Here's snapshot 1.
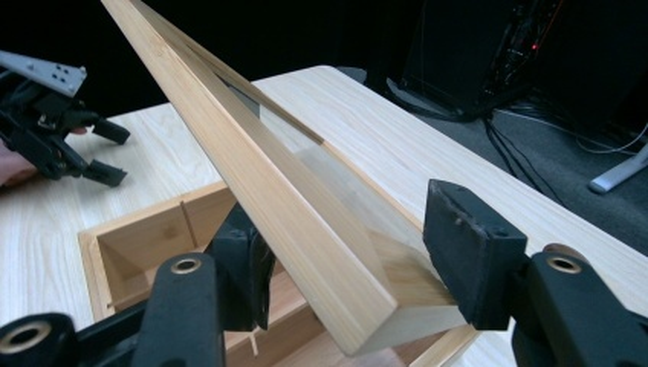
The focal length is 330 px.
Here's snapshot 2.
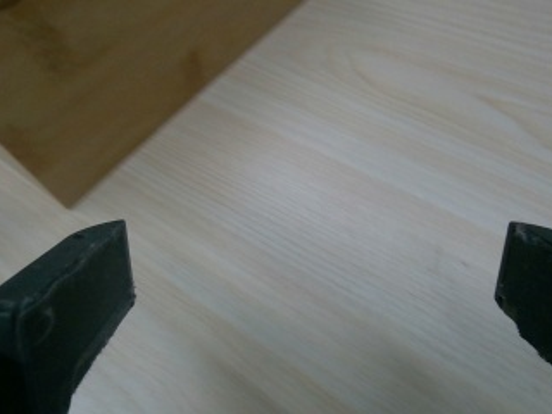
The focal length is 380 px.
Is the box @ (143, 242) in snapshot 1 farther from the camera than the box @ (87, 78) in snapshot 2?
yes
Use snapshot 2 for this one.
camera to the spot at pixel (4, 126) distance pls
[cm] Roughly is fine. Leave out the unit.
12
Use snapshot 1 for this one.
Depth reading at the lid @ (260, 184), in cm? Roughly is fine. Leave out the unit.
7
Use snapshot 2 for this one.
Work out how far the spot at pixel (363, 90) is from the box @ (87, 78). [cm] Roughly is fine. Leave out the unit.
12
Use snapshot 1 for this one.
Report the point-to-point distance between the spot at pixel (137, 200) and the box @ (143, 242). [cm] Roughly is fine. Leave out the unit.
12
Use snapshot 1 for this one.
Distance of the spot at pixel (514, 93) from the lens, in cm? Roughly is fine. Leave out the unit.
178
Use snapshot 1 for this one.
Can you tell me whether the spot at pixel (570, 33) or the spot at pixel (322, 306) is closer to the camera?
spot at pixel (322, 306)
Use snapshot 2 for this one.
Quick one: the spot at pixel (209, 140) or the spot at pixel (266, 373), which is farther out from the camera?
spot at pixel (209, 140)
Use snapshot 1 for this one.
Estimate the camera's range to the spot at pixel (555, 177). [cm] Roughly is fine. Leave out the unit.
141
